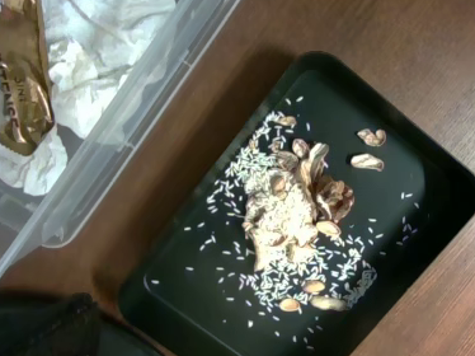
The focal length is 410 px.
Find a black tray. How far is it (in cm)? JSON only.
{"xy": [175, 307], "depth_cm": 37.8}
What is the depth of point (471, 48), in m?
0.350
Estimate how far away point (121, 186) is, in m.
0.363
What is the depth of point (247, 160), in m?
0.356
